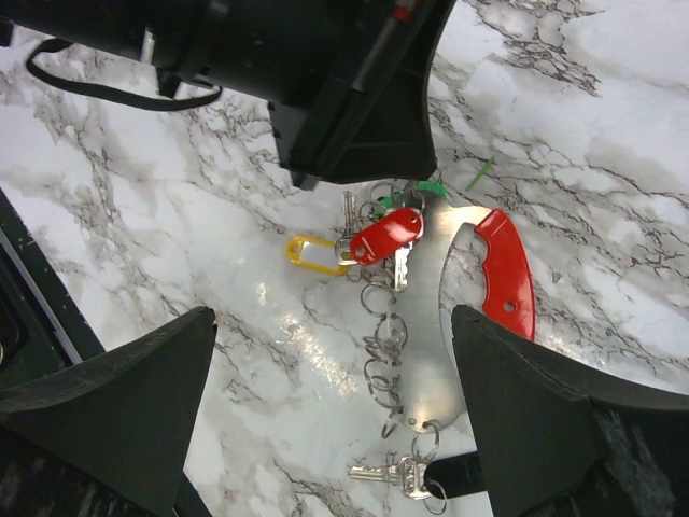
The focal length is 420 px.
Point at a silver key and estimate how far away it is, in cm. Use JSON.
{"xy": [405, 474], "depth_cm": 25.7}
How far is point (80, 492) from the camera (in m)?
0.075
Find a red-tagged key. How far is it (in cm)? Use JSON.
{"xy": [401, 226], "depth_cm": 25.2}
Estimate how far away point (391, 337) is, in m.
0.274
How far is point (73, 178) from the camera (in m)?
0.375
